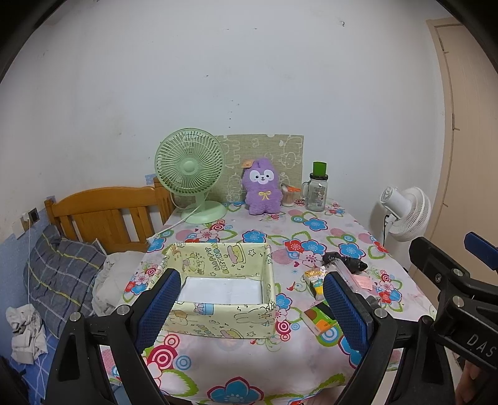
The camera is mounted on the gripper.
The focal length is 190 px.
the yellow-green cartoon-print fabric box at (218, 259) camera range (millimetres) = 383
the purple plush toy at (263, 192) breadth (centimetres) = 12
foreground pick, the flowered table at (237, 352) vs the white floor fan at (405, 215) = flowered table
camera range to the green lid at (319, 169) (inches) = 26
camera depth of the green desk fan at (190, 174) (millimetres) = 534
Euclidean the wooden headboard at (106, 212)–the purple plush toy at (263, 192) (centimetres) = 77
